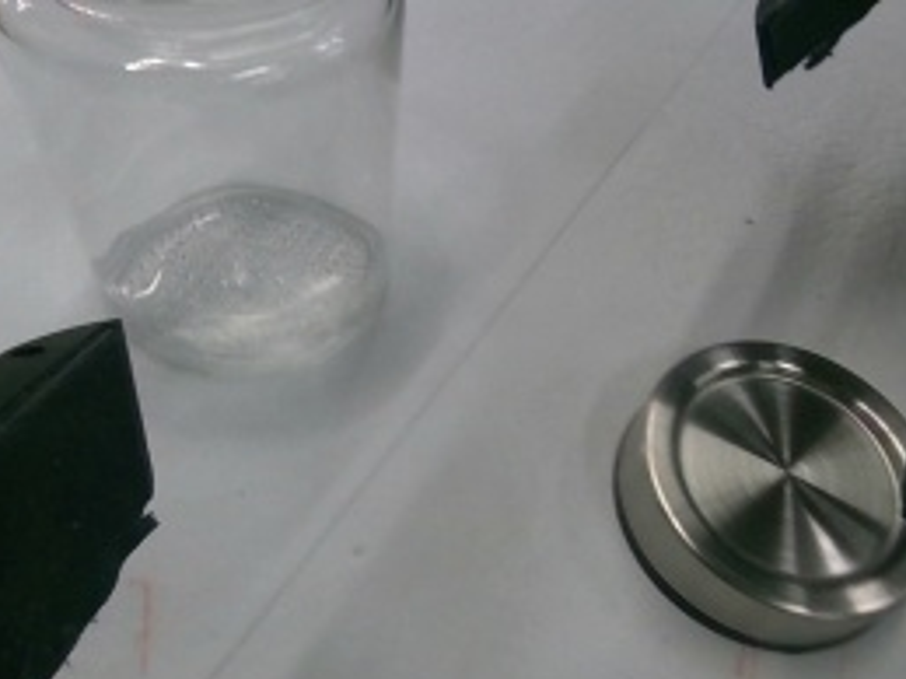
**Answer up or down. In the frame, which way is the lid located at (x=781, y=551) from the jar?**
down

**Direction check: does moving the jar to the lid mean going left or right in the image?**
right

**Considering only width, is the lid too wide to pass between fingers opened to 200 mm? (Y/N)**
N

